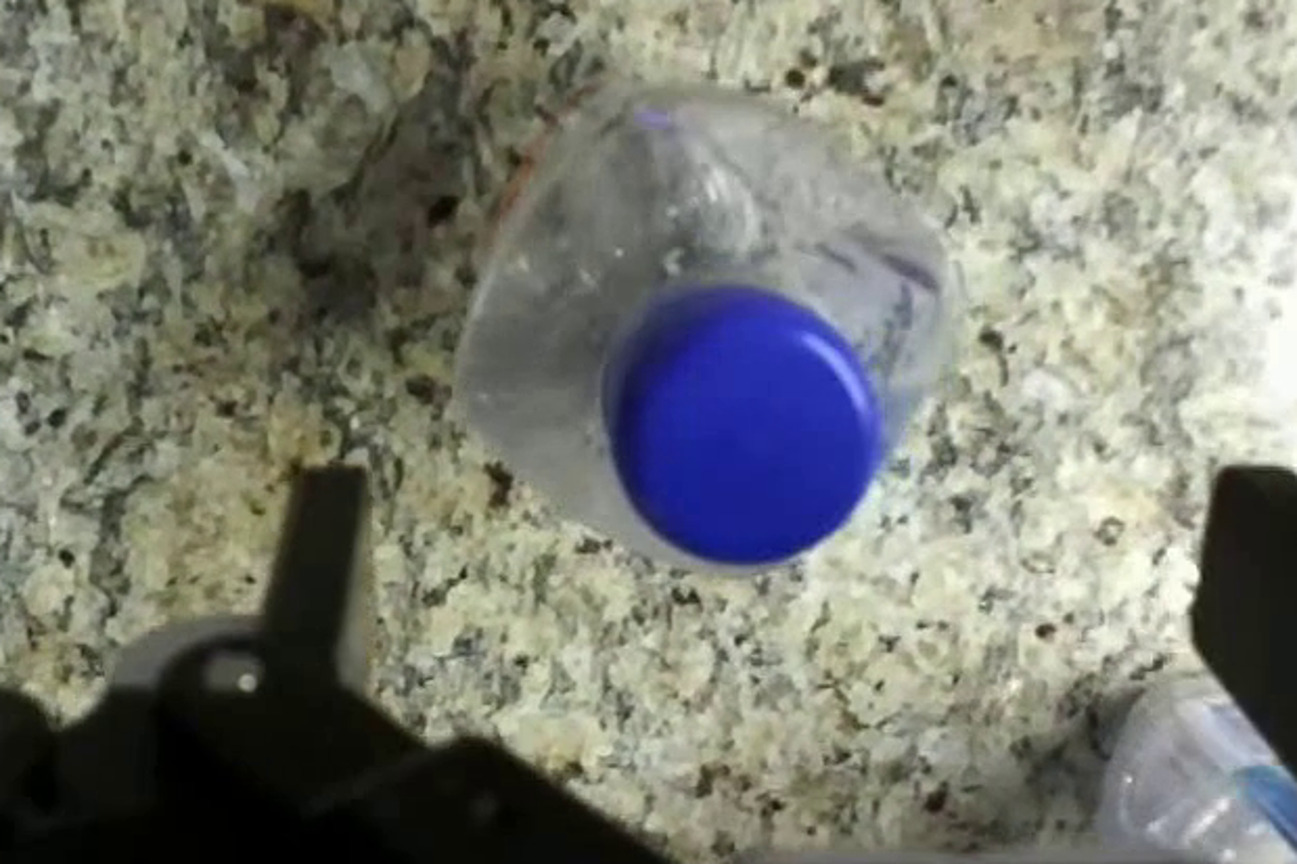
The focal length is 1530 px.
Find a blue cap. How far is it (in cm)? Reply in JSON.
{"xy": [747, 425], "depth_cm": 16.7}
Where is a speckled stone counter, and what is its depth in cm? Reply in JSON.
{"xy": [42, 256], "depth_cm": 34.7}
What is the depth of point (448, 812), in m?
0.09
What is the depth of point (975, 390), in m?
0.35
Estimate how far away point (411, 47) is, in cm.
33.5
